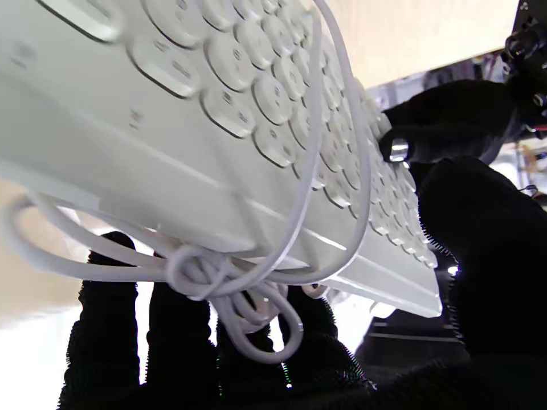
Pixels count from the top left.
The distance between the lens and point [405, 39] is 62.6 cm.
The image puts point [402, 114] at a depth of 27.2 cm.
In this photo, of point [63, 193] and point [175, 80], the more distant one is point [175, 80].
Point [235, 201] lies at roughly 7.3 cm from the camera.
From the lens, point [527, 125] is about 23.7 cm away.
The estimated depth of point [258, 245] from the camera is 7.5 cm.
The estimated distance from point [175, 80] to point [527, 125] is 27.3 cm.
